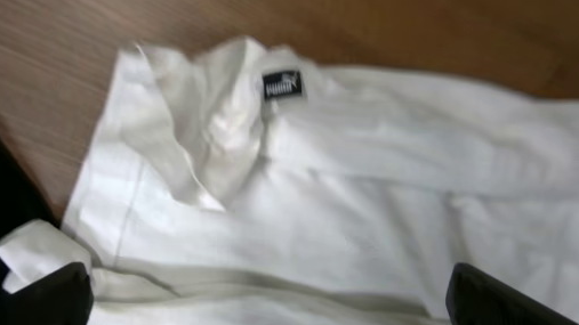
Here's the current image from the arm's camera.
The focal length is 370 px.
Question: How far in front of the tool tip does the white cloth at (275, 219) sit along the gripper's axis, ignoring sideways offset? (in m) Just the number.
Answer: 0.104

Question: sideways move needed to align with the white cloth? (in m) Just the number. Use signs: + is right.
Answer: 0.003

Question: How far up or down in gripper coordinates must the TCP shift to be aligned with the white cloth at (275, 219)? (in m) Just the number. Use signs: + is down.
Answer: 0.058

